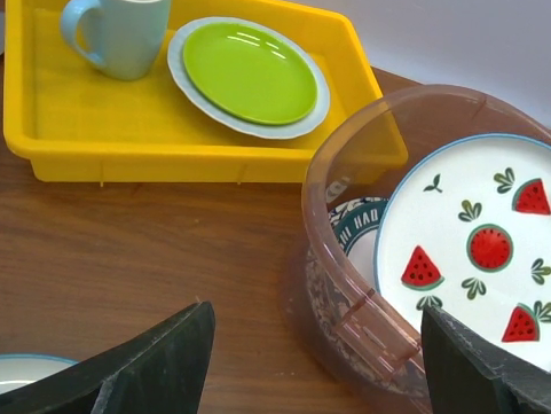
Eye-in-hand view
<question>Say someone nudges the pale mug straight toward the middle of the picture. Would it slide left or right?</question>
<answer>Right</answer>
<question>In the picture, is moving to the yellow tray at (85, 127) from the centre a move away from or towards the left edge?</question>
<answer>Towards</answer>
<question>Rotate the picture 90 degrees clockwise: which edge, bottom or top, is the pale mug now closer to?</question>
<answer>Top</answer>
